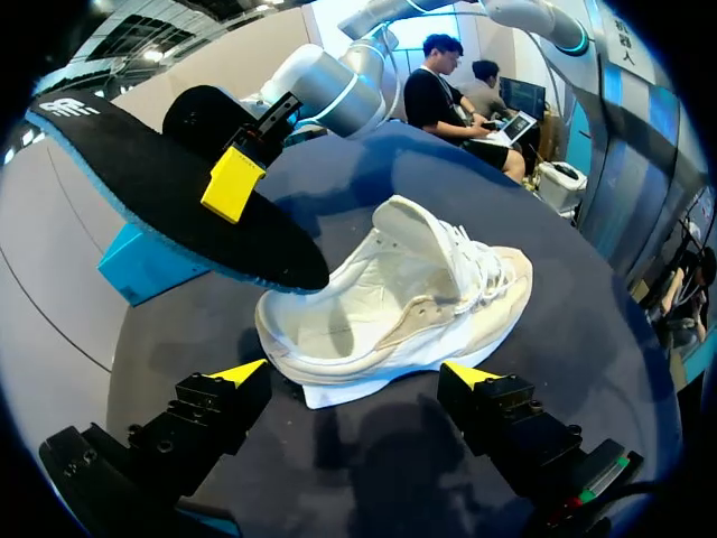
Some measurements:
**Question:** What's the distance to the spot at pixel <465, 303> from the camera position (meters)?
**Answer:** Somewhere near 0.156 meters.

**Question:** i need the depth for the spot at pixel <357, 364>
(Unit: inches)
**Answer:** Its depth is about 6.1 inches.

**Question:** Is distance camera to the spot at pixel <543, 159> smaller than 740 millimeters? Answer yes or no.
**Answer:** No

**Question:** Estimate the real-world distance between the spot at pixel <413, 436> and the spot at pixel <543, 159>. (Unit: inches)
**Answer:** approx 113.9 inches

